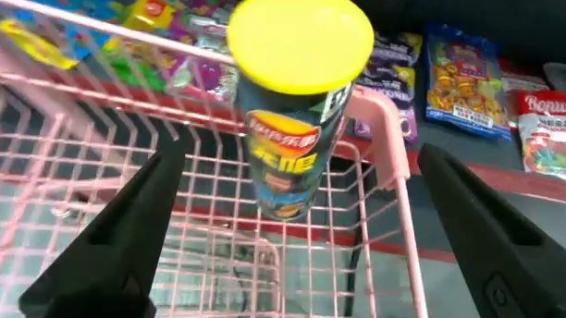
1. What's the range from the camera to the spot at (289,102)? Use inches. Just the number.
5.8
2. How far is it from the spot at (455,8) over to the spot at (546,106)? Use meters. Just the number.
0.246
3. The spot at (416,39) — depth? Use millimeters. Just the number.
596
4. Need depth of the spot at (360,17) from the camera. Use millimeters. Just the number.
154
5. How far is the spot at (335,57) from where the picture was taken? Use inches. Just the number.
5.7
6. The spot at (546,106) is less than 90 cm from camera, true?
Yes.
